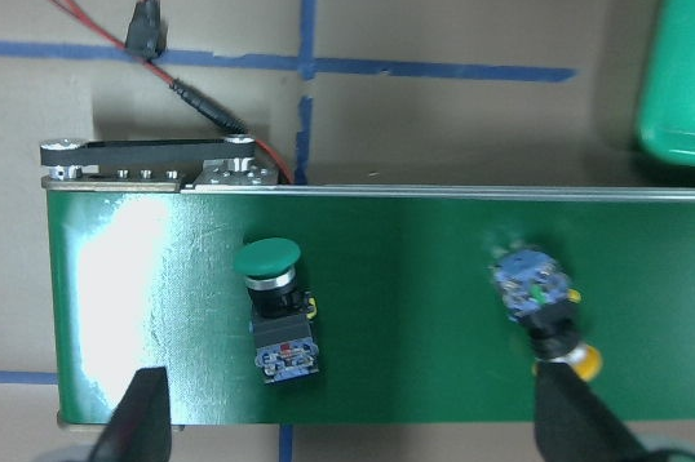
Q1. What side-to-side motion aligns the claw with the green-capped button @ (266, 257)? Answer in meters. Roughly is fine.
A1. left by 0.03 m

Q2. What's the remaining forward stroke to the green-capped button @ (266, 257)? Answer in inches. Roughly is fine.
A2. around 7 in

